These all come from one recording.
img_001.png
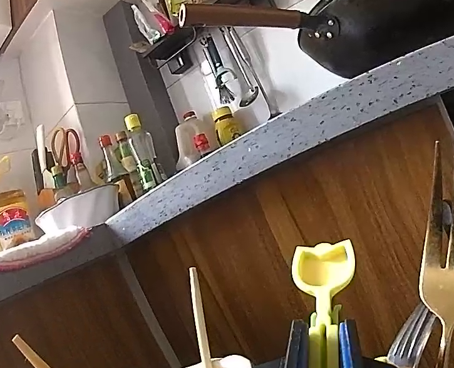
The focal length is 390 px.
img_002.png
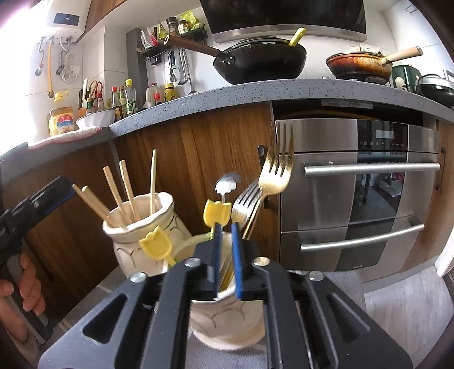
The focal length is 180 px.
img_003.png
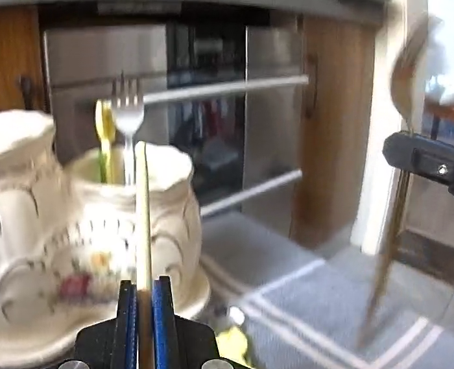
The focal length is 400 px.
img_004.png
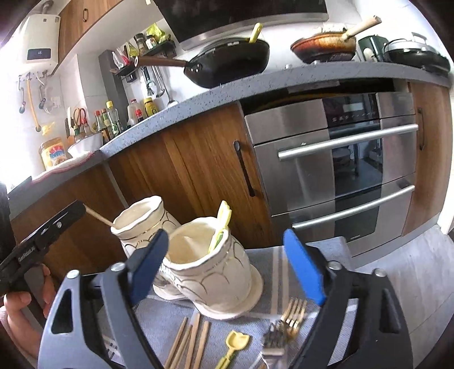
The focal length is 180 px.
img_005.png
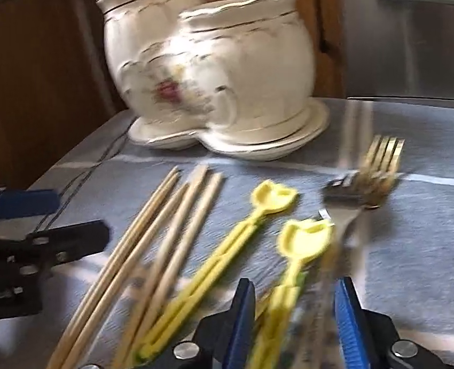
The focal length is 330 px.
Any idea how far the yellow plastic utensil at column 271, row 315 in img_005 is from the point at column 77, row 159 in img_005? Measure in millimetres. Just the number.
300
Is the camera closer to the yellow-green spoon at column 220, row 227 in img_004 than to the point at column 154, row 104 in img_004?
yes
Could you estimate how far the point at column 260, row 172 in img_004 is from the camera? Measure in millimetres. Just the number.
443
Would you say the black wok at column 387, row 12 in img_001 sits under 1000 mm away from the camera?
yes
